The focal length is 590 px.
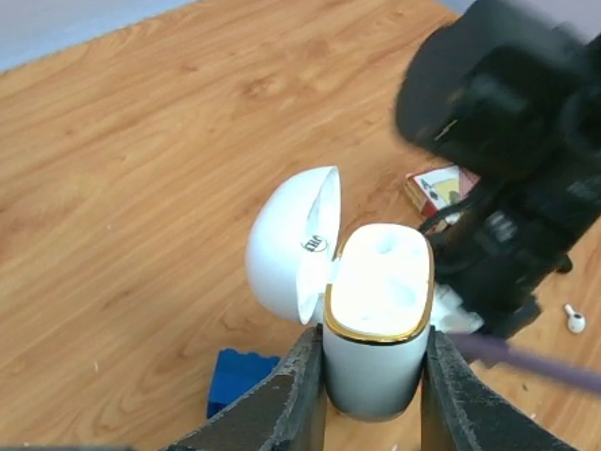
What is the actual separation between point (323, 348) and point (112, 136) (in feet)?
1.606

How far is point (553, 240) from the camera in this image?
0.902 feet

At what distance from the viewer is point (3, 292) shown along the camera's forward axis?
45.4 centimetres

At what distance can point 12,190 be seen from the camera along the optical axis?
516mm

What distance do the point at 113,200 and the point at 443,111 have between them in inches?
14.37

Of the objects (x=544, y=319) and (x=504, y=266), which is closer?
(x=504, y=266)

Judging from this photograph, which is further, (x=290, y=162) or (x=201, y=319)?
(x=290, y=162)

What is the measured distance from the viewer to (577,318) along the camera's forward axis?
513 millimetres

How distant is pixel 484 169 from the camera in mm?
250

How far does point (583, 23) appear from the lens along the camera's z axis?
780 mm

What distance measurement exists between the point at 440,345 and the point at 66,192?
0.457 metres

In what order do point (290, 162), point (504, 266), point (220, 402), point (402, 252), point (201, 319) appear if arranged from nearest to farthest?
point (402, 252), point (504, 266), point (220, 402), point (201, 319), point (290, 162)

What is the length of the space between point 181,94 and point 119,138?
0.289 ft

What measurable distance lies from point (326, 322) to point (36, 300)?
393 millimetres

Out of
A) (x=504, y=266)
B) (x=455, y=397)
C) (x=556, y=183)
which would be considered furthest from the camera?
(x=504, y=266)

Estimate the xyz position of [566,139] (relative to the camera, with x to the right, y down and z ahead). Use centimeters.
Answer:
(11.2, -3.6, 23.8)

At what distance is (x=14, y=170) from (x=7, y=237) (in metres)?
0.071

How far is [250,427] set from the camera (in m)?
0.087

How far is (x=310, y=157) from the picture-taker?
1.973 ft

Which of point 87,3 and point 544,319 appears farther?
point 87,3

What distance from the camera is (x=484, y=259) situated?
0.938 ft

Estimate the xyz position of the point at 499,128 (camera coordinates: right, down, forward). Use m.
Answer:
(0.080, -0.039, 0.233)

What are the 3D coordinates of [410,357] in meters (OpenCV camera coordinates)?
(0.022, 0.026, 0.115)
